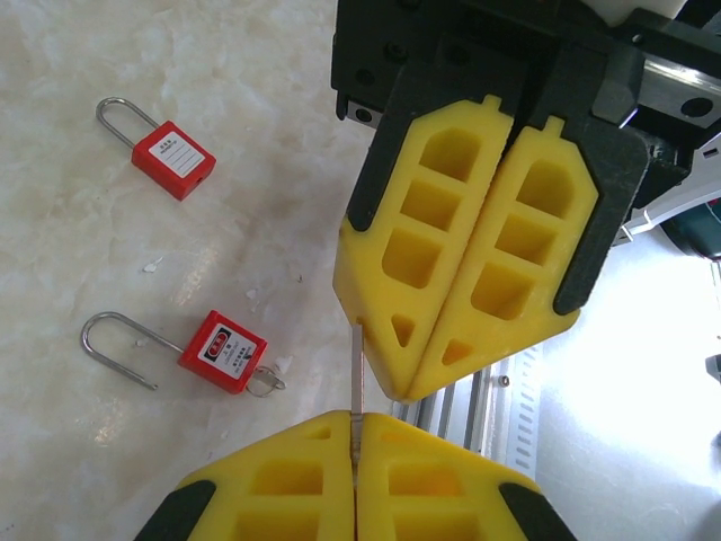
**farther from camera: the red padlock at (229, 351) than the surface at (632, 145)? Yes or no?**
yes

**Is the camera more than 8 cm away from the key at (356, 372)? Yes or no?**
yes

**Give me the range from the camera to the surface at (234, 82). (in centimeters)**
about 39.5 cm

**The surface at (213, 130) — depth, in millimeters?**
about 367 mm

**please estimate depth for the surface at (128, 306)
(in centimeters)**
about 28.9 cm

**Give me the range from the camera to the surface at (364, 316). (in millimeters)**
about 96 mm

